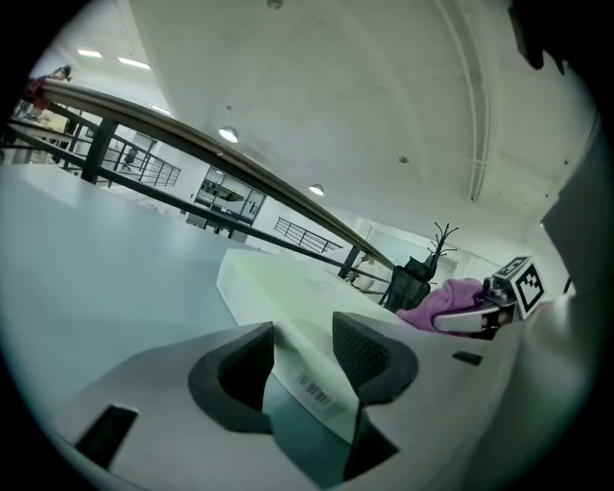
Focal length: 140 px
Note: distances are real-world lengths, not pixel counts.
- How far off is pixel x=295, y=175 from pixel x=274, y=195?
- About 578cm.
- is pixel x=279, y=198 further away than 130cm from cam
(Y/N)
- N
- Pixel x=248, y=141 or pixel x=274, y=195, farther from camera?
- Pixel x=248, y=141 is further.
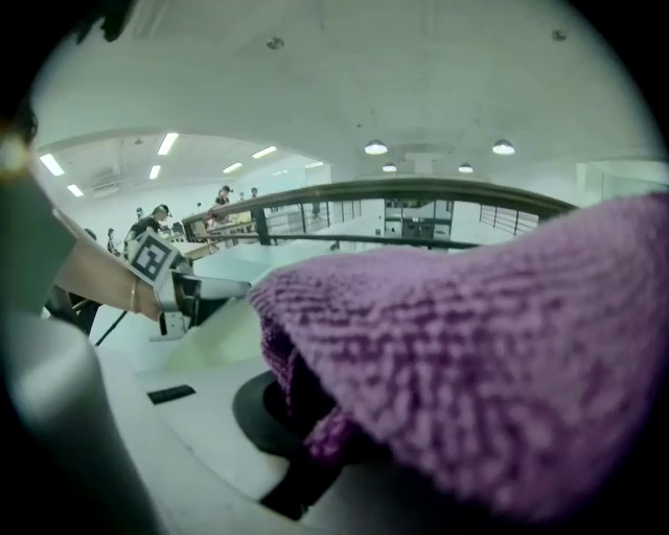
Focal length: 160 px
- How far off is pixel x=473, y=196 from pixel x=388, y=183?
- About 31cm.
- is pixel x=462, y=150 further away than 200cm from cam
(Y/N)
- Y
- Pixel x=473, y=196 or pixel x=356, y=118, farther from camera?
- Pixel x=356, y=118 is further.
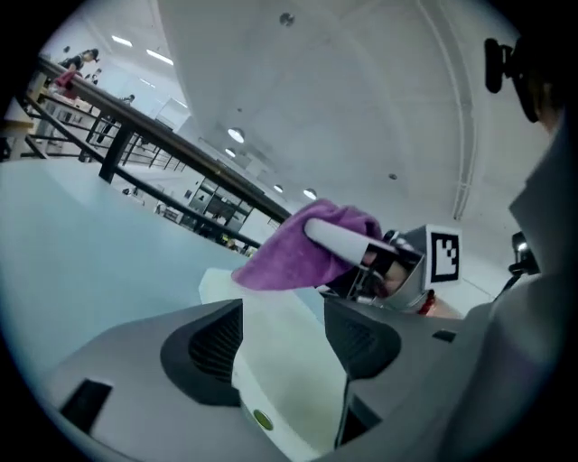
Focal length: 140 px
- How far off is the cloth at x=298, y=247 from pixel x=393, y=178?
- About 382cm.
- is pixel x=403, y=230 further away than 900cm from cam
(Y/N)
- N
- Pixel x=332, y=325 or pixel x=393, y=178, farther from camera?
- Pixel x=393, y=178 is further.
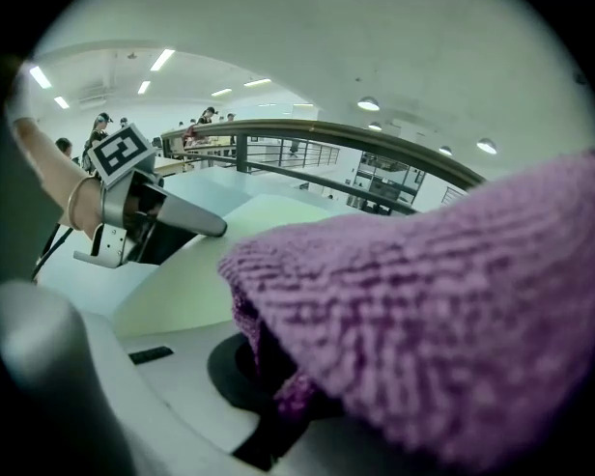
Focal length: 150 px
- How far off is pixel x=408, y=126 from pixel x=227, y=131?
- About 624cm.
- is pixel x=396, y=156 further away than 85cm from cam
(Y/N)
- N
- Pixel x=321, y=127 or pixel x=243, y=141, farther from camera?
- Pixel x=243, y=141 is further.
